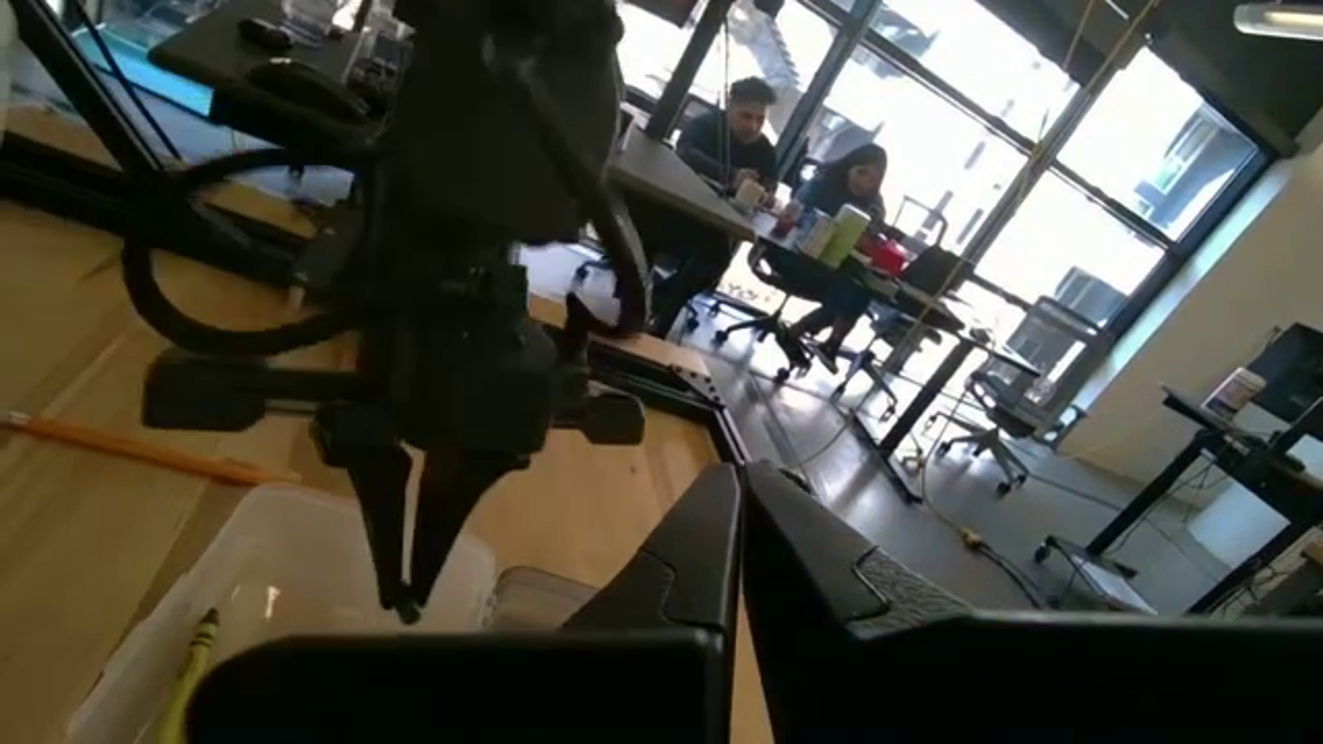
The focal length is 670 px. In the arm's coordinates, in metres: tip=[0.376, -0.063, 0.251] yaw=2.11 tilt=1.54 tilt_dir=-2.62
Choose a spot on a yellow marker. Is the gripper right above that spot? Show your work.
Yellow marker: at (203, 639)
Spot straight below the gripper: below the image
Offset right in the image ≈ -0.127 m
Offset up in the image ≈ 0.135 m
Image right, in the arm's axes = (cos(yaw), sin(yaw)) = (cos(2.11), sin(2.11)) = (-0.513, 0.858)
Image up, in the arm's axes = (-sin(yaw), cos(yaw)) = (-0.858, -0.513)
Move = offset right × image right + offset up × image up = -0.127 × (-0.513, 0.858) + 0.135 × (-0.858, -0.513) = (-0.051, -0.178) m
Goal = tip + move = (0.376, -0.063) + (-0.051, -0.178) = (0.325, -0.241) m
Length of the move = √((-0.051)² + (-0.178)²) = 0.185 m
Lined up (within 0.02 m)? 0.185 ≥ 0.02, so no
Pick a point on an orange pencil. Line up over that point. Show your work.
Orange pencil: at (240, 474)
Spot straight below the gripper: below the image
Offset right in the image ≈ -0.173 m
Offset up in the image ≈ 0.241 m
Image right, in the arm's axes = (cos(yaw), sin(yaw)) = (cos(2.11), sin(2.11)) = (-0.513, 0.858)
Image up, in the arm's axes = (-sin(yaw), cos(yaw)) = (-0.858, -0.513)
Move = offset right × image right + offset up × image up = -0.173 × (-0.513, 0.858) + 0.241 × (-0.858, -0.513) = (-0.118, -0.272) m
Goal = tip + move = (0.376, -0.063) + (-0.118, -0.272) = (0.258, -0.335) m
Length of the move = √((-0.118)² + (-0.272)²) = 0.296 m
Lined up before the move (within 0.02 m)? 0.296 ≥ 0.02, so no
